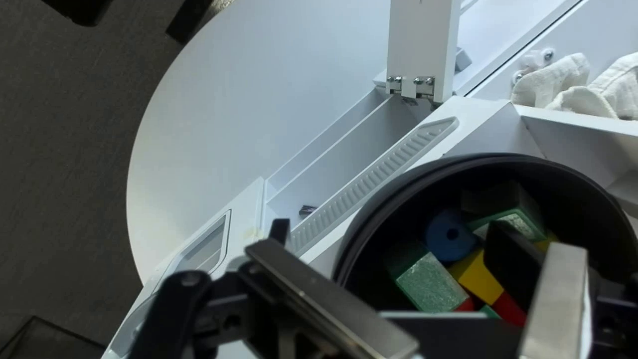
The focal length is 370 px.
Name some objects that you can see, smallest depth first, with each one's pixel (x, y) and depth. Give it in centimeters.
green block: [508, 202]; 18.8 cm
green block: [426, 283]; 19.1 cm
white cloth: [538, 88]; 30.7 cm
white cloth: [614, 93]; 31.0 cm

